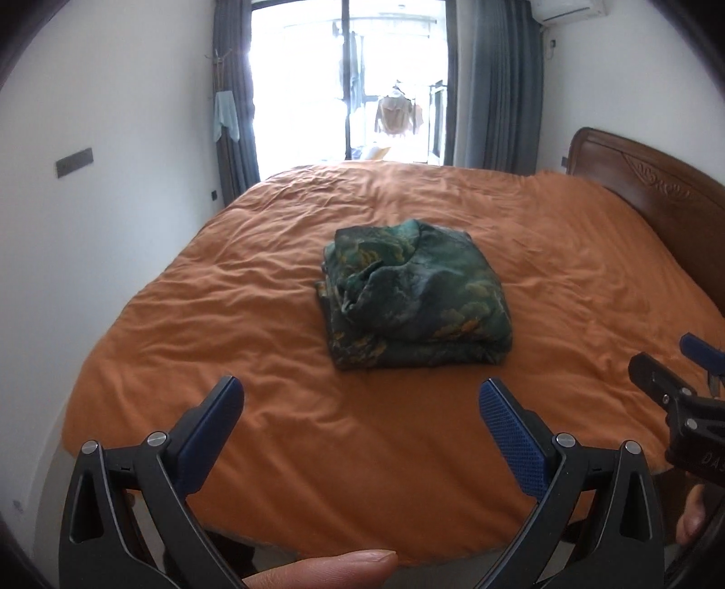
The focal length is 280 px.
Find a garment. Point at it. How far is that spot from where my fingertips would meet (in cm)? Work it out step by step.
Where the fingertips would meet: at (359, 373), depth ~ 13.1 cm
Garment: at (411, 293), depth ~ 35.3 cm
Forward = object depth - fingertip depth = 35.3 - 13.1 = 22.2 cm
Right of the fingertips ~ 6.6 cm
Down from the fingertips ~ -4.4 cm
Straight-line distance = sqrt(forward**2 + right**2 + down**2) = sqrt(22.2**2 + 6.6**2 + (-4.4)**2) = 23.6 cm
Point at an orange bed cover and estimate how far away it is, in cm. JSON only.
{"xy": [331, 463], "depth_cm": 26.6}
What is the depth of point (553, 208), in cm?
103.1
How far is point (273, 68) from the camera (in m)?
1.880
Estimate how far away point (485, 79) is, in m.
1.647
